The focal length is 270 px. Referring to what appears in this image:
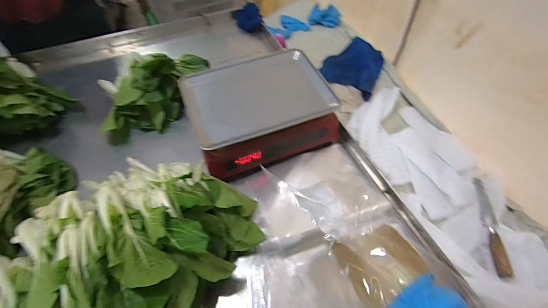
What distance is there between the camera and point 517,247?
21.12 inches

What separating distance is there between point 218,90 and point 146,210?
12.88 inches

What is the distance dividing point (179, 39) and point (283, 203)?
2.562ft

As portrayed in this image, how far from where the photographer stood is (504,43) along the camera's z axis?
53.0 cm

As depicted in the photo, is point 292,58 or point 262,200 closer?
point 262,200

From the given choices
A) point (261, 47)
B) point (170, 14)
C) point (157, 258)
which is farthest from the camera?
point (170, 14)

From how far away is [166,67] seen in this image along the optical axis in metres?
0.69

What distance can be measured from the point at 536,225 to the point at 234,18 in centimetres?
109.6

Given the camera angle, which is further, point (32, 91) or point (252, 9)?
point (252, 9)

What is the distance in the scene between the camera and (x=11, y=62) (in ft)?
2.54

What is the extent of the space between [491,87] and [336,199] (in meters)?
0.42

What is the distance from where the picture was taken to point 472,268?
0.51 metres

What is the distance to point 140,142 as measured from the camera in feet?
2.25

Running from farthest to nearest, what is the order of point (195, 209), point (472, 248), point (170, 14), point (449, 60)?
point (170, 14) > point (449, 60) > point (472, 248) > point (195, 209)

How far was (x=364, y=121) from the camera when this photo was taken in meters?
0.67

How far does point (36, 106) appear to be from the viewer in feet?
2.21

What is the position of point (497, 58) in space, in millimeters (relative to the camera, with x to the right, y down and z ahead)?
(461, -196, 551)

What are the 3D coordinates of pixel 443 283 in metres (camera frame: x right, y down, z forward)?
(0.313, 0.240, 0.494)

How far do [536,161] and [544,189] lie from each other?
6.1 cm

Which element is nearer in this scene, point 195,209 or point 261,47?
point 195,209

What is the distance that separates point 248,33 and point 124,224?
812 mm

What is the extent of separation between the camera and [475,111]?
63.1cm

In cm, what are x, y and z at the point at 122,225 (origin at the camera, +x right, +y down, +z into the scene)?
(-23.9, 11.3, 42.1)
